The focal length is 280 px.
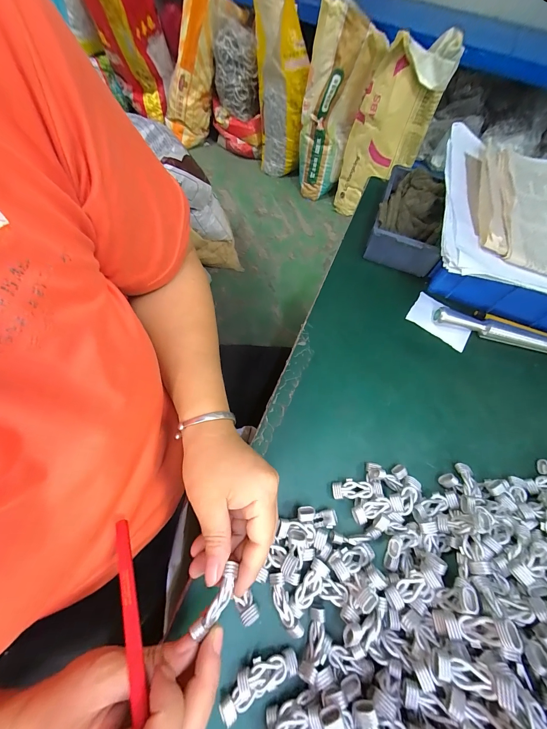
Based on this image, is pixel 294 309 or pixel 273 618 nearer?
pixel 273 618

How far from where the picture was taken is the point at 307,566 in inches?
9.51

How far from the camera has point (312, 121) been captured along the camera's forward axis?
135.7 cm

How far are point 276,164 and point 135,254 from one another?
1.830 meters

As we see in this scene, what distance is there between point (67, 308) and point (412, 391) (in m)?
0.322

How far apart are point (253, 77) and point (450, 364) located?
85.88 inches

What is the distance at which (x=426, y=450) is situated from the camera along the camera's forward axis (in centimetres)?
29.3

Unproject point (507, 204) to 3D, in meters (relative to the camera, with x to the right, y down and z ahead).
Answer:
(0.252, -0.173, 0.301)

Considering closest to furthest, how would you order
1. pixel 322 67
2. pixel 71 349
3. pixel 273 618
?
pixel 71 349
pixel 273 618
pixel 322 67

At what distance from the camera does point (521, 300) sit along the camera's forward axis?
1.089ft

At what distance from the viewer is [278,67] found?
1.684 meters

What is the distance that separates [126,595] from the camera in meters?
0.187

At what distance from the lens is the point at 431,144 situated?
1.304m

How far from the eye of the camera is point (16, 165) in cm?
11.0

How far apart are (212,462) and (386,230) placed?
32.8 cm

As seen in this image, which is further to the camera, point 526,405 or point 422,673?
point 526,405

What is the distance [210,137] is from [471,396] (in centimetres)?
246.7

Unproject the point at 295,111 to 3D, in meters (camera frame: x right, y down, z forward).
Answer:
(0.112, -1.309, 1.442)

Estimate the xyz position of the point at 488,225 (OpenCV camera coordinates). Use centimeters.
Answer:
(21.3, -13.8, 27.7)

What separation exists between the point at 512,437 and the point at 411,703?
0.251 meters

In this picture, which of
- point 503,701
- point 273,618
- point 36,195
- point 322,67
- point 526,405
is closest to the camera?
point 36,195

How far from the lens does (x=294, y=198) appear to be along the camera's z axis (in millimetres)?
1628
